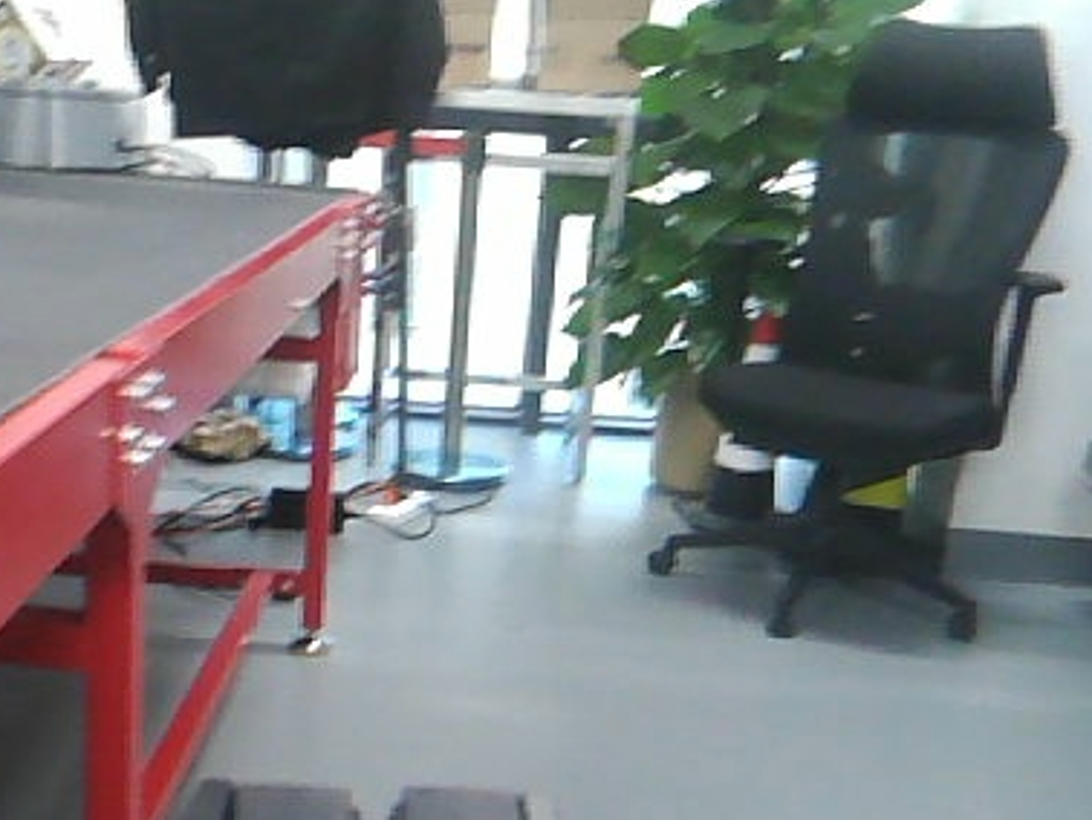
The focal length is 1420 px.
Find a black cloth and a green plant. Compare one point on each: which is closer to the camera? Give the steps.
Black cloth: at (290, 50), depth ≈ 259.0 cm
Green plant: at (743, 38), depth ≈ 330.0 cm
Compare the depths: 259.0 < 330.0
Closer: black cloth
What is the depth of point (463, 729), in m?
2.306
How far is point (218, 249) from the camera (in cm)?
175.3
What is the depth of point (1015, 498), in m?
3.154
